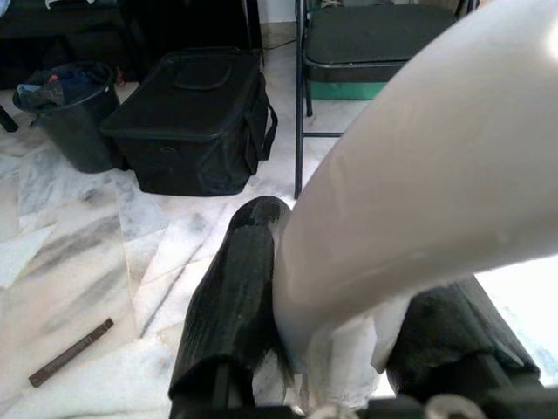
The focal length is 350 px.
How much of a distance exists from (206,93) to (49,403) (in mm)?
795

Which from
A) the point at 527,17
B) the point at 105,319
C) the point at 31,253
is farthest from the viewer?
the point at 31,253

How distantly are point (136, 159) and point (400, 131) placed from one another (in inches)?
38.04

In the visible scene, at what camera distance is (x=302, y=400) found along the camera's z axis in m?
0.08

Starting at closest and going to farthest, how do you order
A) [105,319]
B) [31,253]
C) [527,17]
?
[527,17], [105,319], [31,253]

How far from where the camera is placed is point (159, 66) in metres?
1.09

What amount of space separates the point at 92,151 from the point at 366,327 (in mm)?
1160

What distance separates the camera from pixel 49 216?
1.01 m

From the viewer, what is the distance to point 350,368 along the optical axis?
2.73 inches

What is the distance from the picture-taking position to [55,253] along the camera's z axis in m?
0.93

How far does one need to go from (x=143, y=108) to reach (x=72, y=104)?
19.2 centimetres

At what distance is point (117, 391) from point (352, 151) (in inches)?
32.10

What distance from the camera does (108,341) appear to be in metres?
0.77

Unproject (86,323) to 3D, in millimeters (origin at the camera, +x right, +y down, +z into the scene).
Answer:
(-443, 270, 800)

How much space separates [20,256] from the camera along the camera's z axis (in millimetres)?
934

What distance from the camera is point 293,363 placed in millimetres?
69

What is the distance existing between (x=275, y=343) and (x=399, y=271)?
0.03 metres

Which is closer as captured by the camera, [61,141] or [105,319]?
[105,319]

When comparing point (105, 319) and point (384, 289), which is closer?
point (384, 289)

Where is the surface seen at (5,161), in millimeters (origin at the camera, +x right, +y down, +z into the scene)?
(-946, -157, 1201)

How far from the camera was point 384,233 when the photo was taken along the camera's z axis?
0.206 ft

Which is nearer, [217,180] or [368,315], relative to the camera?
[368,315]

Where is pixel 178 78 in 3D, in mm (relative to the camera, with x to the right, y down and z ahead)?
(-297, -379, 1027)
